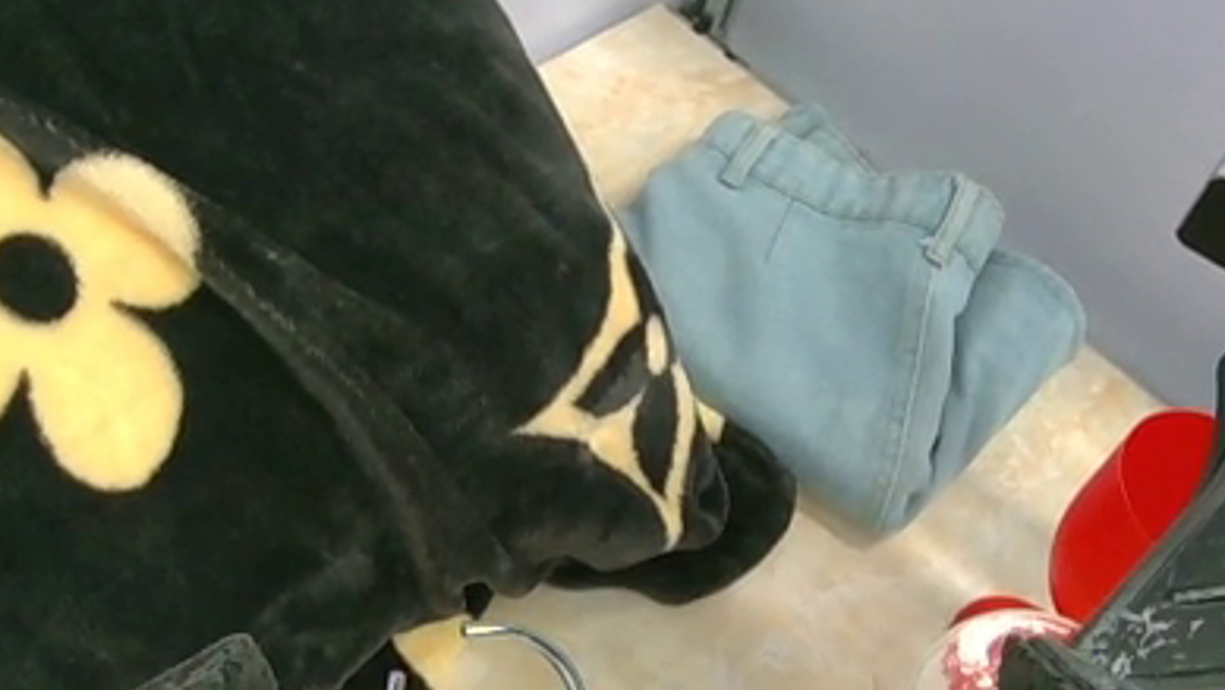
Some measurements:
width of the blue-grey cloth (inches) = 9.0
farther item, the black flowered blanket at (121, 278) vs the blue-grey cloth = blue-grey cloth
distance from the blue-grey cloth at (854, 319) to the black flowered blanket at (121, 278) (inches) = 16.1
